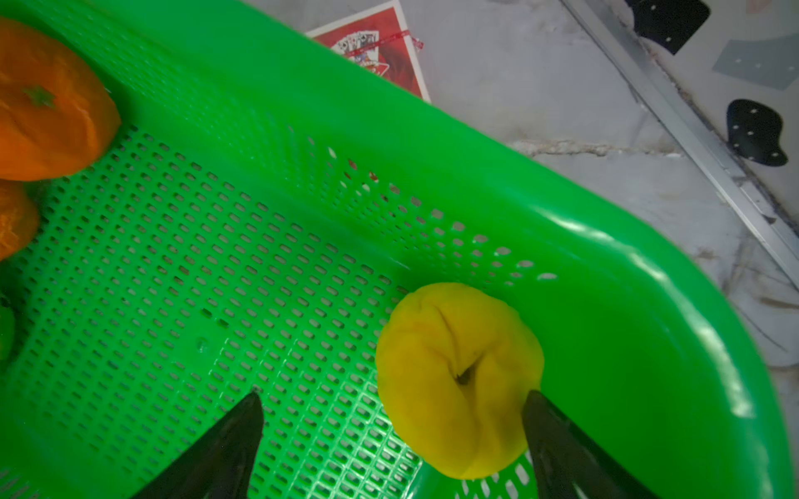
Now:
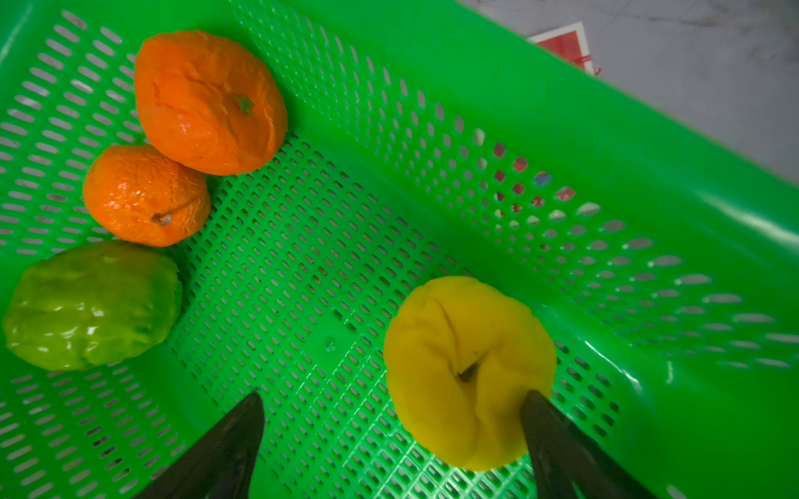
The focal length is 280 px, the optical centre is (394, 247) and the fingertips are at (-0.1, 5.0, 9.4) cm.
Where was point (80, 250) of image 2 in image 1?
out of view
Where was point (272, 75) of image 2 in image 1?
[85, 61]
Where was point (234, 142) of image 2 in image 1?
[29, 142]
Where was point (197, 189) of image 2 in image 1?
[6, 196]
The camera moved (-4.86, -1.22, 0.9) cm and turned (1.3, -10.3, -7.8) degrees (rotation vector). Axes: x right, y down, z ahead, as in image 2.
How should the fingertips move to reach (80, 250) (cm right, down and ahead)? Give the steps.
In image 1: out of view, so can't triangulate
Estimated depth ~ 15.6 cm
Right of the camera = (x - centre x) * depth / focal length = (80 - 394) * 15.6 / 280 = -17.5 cm
Down from the camera = (y - centre y) * depth / focal length = (250 - 247) * 15.6 / 280 = 0.2 cm
Offset = (right, down, depth) - fingertips = (-17.5, 0.2, 15.6) - (-0.1, 5.0, 9.4) = (-17.4, -4.8, 6.2) cm
Between the fingers? no
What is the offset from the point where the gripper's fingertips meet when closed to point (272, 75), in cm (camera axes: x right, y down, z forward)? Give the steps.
In image 1: (85, 61)
Lens distortion: small
With the camera's turn undone = (85, 61) rotated by (-1.3, 10.3, 7.8) degrees = (204, 66)
Disparity in x = 204 - 272 = -68 px
Pixels from centre = 204 - 394 = -190 px
Depth = (focal length * move right - pixels from centre * move ahead) / disparity = (280 * (-4.86) - (-190) * 0.9) / (-68) = (-1360.8 - (-171)) / (-68) = -1189.8 / (-68) = 17.5 cm
Right of the camera ~ -7.6 cm
Down from the camera ~ -10.1 cm
Offset = (right, down, depth) - fingertips = (-7.6, -10.1, 17.5) - (-0.1, 5.0, 9.4) = (-7.5, -15.1, 8.1) cm
Between the fingers? no
